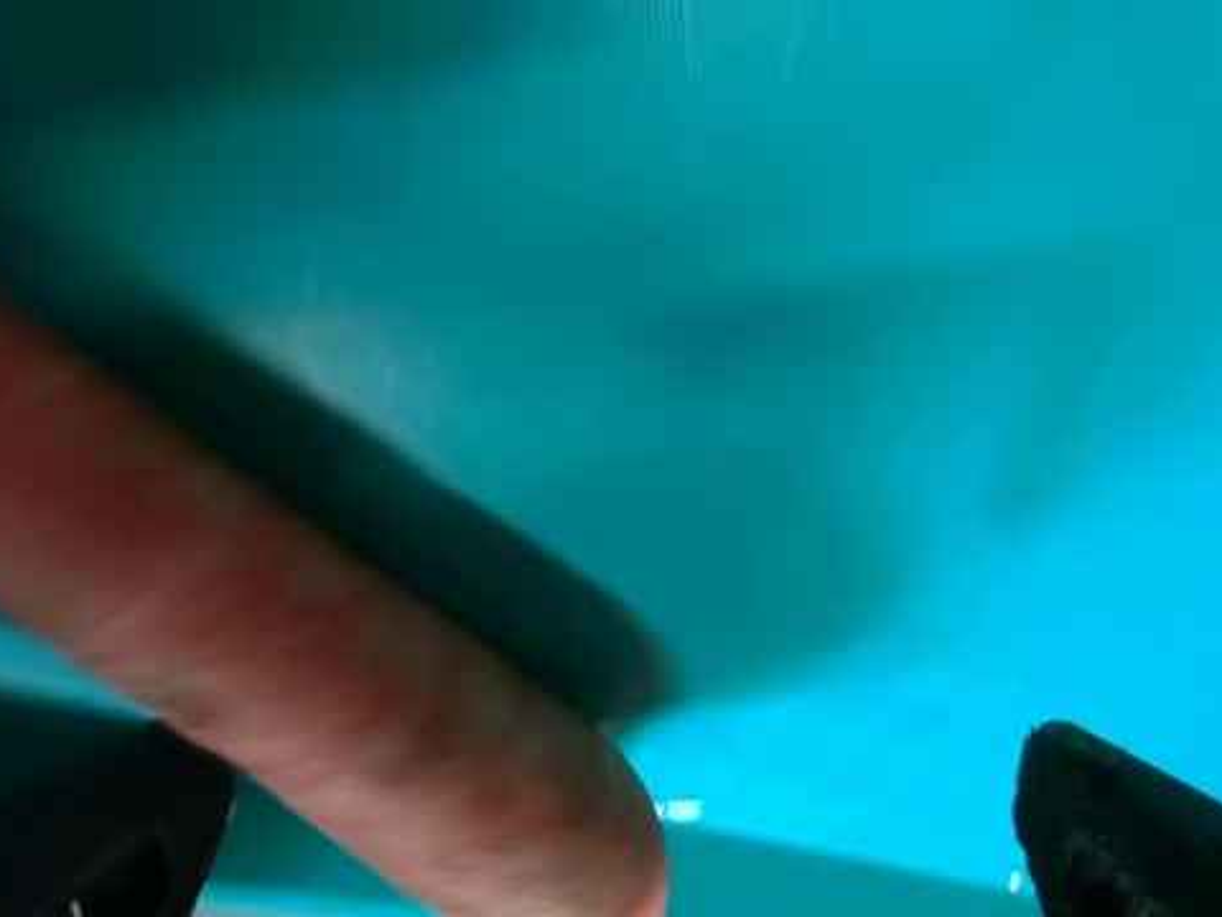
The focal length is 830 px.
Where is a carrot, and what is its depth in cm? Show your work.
Location: (100, 531)
Opposite edges: (128, 693), (269, 500)
Size in pixels = sqrt((269 - 128)^2 + (693 - 500)^2) = 239 px
Actual size: about 2.1 cm
Depth = focal length * actual size / size in pixels = 830 * 2.1 / 239 = 7.3 cm
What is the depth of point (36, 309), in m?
0.07
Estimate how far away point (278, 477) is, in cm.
8.4
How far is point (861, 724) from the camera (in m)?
0.14
